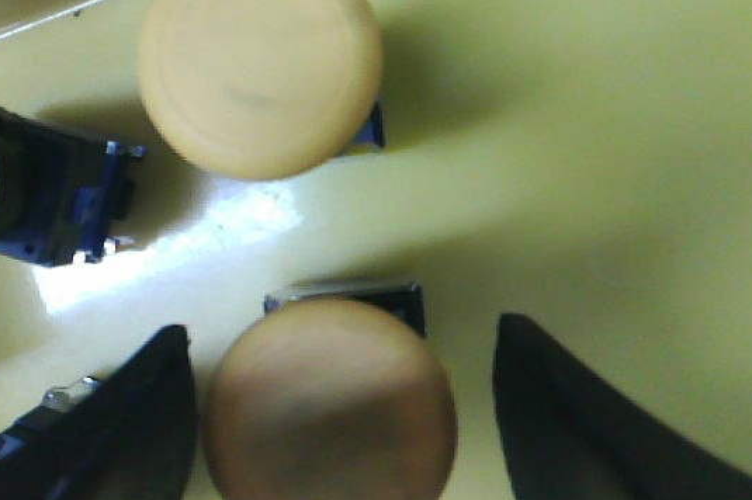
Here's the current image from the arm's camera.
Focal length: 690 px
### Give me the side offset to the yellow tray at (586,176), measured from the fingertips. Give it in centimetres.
5.9 cm to the right

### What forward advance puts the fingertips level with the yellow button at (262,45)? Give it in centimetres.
about 1.0 cm

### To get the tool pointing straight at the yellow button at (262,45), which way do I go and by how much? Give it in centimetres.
1.5 cm to the left, then 5.3 cm up

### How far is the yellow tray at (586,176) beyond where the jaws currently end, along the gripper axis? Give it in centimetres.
about 6.8 cm

